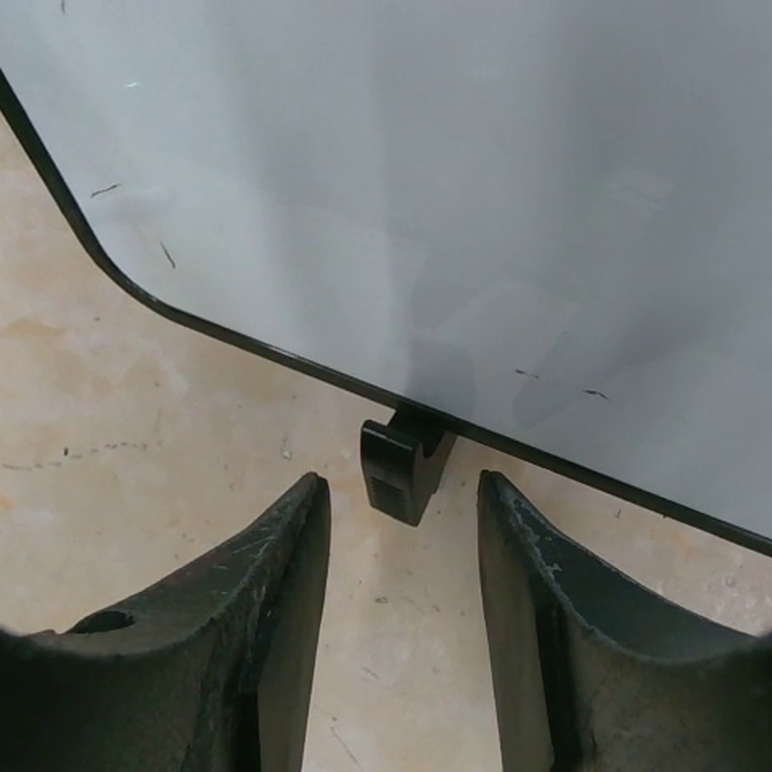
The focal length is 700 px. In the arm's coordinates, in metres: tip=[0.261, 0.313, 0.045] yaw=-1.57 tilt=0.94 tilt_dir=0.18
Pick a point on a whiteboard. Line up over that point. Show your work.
Whiteboard: pixel (690, 234)
Going straight down, the gripper lands at: (408, 485)
Error right in the picture ≈ 0.051 m
Error up in the picture ≈ 0.037 m
Picture right, in the arm's axes = (cos(yaw), sin(yaw)) = (cos(-1.57), sin(-1.57)) = (0.001, -1.000)
Picture up, in the arm's axes = (-sin(yaw), cos(yaw)) = (1.000, 0.001)
Move = error right * picture right + error up * picture up = 0.051 * (0.001, -1.000) + 0.037 * (1.000, 0.001) = (0.037, -0.051) m
New position = tip + move = (0.261, 0.313) + (0.037, -0.051) = (0.298, 0.262) m
Distance to move = sqrt(0.037^2 + (-0.051)^2) = 0.063 m
Already lined up (within 0.02 m)? 0.063 >= 0.02, so no
